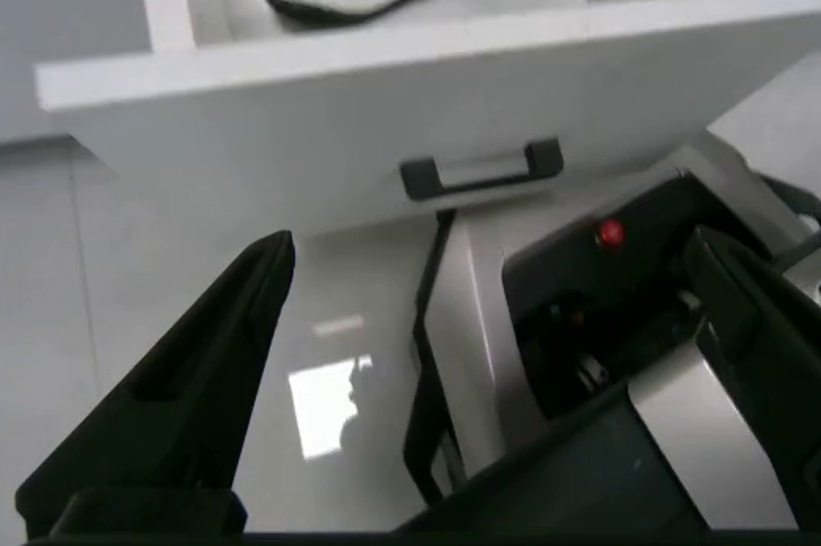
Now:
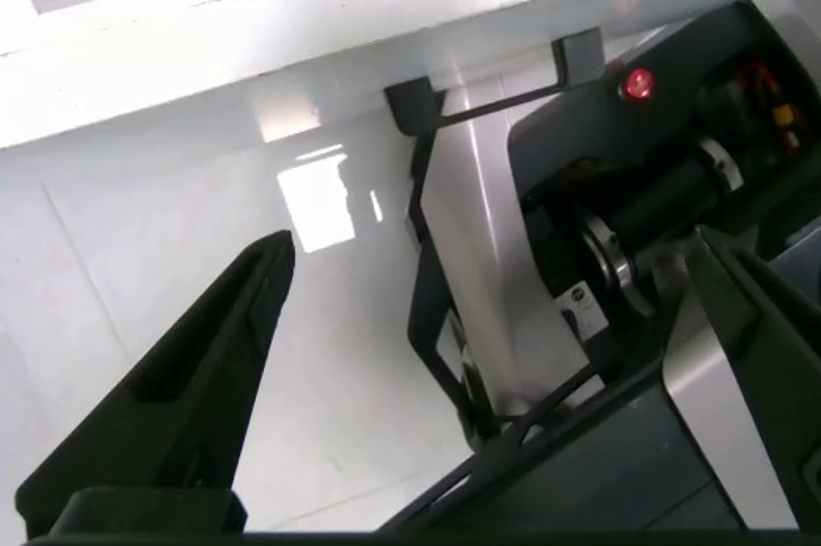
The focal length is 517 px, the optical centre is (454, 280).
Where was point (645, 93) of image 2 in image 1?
[617, 239]
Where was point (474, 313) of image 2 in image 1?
[469, 433]
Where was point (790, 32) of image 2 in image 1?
[732, 204]
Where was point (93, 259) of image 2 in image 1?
[106, 384]
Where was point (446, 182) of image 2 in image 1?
[447, 305]
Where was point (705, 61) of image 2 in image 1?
[666, 222]
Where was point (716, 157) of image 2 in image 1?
[691, 304]
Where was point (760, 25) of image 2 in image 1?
[707, 198]
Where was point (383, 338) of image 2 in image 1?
[376, 488]
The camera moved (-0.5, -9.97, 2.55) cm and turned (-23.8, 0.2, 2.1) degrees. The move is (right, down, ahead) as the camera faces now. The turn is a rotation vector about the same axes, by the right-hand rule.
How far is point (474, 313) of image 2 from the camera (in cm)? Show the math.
Match in image 1: (469, 433)
Lens distortion: small
Corrected for the turn = (469, 433) rotated by (23.8, -0.2, -2.1) degrees = (468, 213)
Shift in y = 213 - 313 = -100 px
Pixels from centre = 213 - 280 = -67 px
Depth = (focal length × move down - pixels from centre × move ahead) / shift = (517 × (-9.97) - (-67) × 2.55) / (-100) = (-5154.49 - (-170.85)) / (-100) = -4983.64 / (-100) = 49.8 cm
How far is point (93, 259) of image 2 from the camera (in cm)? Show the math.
Match in image 1: (106, 384)
Lens distortion: small
Corrected for the turn = (106, 384) rotated by (23.8, -0.2, -2.1) degrees = (104, 179)
Shift in y = 179 - 259 = -80 px
Pixels from centre = 179 - 280 = -101 px
Depth = (focal length × move down - pixels from centre × move ahead) / shift = (517 × (-9.97) - (-101) × 2.55) / (-80) = (-5154.49 - (-257.55)) / (-80) = -4896.94 / (-80) = 61.2 cm
